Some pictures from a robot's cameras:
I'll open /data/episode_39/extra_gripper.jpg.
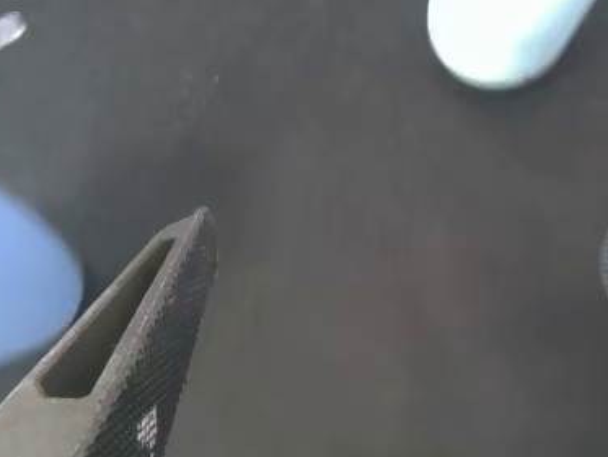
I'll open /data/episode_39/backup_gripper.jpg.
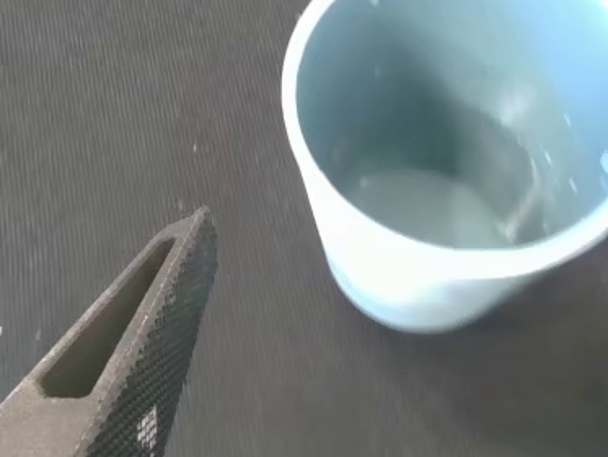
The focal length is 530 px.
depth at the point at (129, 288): 10.5 cm.
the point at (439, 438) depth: 17.2 cm.
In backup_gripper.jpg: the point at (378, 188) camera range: 19.3 cm.
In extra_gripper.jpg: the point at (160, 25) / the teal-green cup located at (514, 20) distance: 17.8 cm.
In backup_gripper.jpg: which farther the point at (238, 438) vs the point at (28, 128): The point at (28, 128).
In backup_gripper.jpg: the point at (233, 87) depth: 22.5 cm.
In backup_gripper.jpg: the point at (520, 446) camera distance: 16.8 cm.
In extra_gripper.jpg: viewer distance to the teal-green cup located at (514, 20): 20.0 cm.
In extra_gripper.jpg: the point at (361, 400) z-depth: 22.5 cm.
